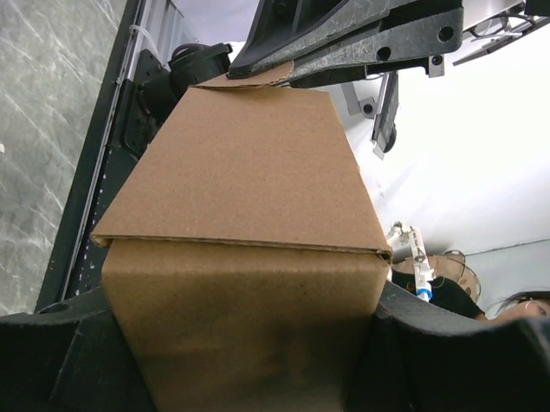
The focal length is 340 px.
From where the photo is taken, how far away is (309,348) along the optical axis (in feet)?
0.256

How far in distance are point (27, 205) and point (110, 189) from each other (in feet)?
0.342

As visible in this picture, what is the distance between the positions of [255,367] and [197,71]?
426 millimetres

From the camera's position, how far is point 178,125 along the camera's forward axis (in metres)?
0.110

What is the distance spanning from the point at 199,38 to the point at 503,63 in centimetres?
85.8

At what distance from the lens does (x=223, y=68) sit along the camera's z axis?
448 millimetres

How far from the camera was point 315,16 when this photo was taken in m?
0.175

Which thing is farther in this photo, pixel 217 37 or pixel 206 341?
pixel 217 37

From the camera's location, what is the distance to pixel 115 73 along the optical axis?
1.575 feet

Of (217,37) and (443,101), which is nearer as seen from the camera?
(217,37)

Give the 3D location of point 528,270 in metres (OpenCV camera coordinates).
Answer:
(1.532, 0.390, 2.024)

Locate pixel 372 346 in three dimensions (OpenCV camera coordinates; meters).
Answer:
(0.022, 0.032, 0.076)

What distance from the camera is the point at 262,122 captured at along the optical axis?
11.5cm

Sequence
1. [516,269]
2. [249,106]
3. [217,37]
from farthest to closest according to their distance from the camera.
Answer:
[516,269] → [217,37] → [249,106]

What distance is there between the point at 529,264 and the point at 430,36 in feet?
7.910

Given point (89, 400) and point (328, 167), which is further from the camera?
point (328, 167)

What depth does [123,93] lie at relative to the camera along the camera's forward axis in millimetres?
474

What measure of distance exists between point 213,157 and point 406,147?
1290 mm

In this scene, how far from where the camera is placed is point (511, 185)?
152.7cm

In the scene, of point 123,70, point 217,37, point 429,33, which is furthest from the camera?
point 217,37

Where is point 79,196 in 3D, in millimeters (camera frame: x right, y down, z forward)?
(-219, -11, 377)

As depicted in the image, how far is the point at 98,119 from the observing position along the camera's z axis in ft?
1.410

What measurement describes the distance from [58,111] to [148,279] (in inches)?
15.69
